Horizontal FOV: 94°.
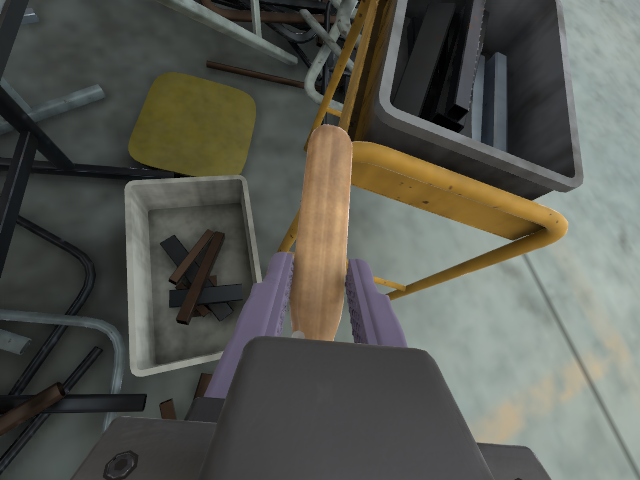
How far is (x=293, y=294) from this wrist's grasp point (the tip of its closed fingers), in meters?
0.021

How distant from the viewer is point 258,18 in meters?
1.039

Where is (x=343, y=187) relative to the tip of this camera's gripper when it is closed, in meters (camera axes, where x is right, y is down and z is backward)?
(0.015, -0.050, -0.021)

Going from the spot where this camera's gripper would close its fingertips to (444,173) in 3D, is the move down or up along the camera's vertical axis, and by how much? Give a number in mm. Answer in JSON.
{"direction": "up", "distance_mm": 98}

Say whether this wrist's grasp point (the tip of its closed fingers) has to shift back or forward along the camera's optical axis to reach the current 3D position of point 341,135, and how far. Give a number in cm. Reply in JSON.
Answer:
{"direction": "forward", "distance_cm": 3.4}

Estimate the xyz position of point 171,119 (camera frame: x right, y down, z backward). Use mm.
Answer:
(-524, -425, -1051)

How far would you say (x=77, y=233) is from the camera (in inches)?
34.87

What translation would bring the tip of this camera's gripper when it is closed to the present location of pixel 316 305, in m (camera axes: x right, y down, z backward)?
(-0.002, 0.019, 0.009)

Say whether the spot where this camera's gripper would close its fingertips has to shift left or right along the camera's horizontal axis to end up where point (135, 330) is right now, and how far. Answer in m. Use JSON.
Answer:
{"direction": "left", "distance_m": 0.433}

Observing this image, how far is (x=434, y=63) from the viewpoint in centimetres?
49.7

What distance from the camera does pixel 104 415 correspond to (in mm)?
771

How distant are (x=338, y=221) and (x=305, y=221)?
2.0 centimetres

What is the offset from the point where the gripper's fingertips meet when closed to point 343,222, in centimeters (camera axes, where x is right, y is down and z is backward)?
(1.4, -2.7, -1.3)

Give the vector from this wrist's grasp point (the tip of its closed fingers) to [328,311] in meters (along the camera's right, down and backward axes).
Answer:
(0.005, 0.022, 0.008)

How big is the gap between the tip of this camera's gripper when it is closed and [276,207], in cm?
92.6

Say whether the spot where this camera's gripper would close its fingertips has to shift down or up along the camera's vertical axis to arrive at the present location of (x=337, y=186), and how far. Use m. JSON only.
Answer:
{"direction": "up", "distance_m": 0.050}

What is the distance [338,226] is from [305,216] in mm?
21

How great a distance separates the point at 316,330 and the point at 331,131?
129mm

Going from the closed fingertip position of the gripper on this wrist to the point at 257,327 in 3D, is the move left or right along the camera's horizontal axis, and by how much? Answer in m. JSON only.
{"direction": "left", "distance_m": 0.021}

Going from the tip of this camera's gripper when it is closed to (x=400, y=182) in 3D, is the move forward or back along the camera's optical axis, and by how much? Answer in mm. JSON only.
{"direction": "forward", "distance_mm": 260}
